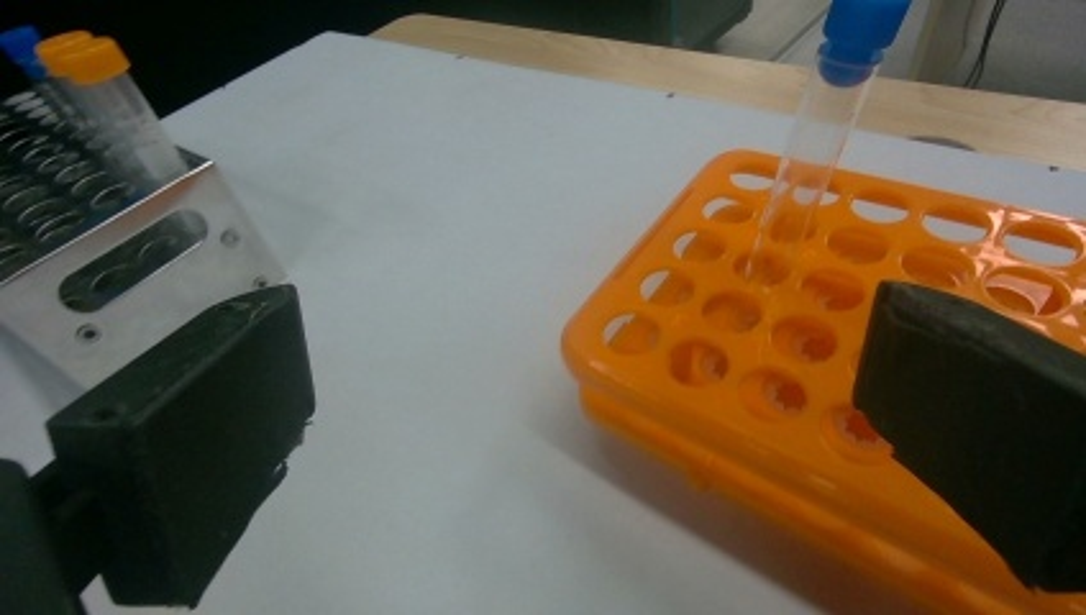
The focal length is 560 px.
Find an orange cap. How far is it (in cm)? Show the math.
Pixel: (93, 60)
Opposite edges: (62, 73), (120, 51)
Size in pixels = √((120 − 62)² + (73 − 51)²) = 62 px
True size ≈ 2.3 cm
Distance from the camera = focal length × true size ÷ size in pixels = 560 × 2.3 ÷ 62 = 20.8 cm
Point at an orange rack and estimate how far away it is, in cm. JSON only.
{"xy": [713, 357], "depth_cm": 16.6}
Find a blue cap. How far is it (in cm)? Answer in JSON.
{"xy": [861, 29], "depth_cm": 12.2}
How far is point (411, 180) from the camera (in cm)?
34.8
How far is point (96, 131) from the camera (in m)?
0.246
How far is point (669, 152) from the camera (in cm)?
32.1
